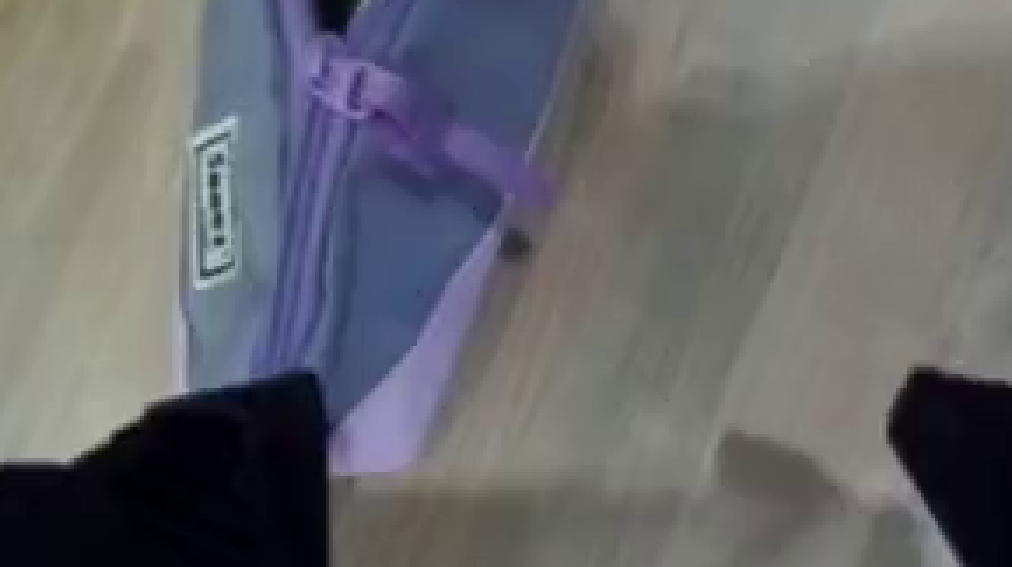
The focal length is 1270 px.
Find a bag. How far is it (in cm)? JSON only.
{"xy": [369, 183], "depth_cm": 28.1}
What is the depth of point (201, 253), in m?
0.316
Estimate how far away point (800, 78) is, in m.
0.360
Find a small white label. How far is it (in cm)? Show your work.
Position in the image: (211, 145)
Endpoints: (211, 124), (216, 285)
Apparent span = sqrt((216 - 211)^2 + (285 - 124)^2) = 161 px
Physical span: about 3.9 cm
Distance = focal length * physical span / apparent span = 1270 * 3.9 / 161 = 30.8 cm
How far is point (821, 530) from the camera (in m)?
0.335
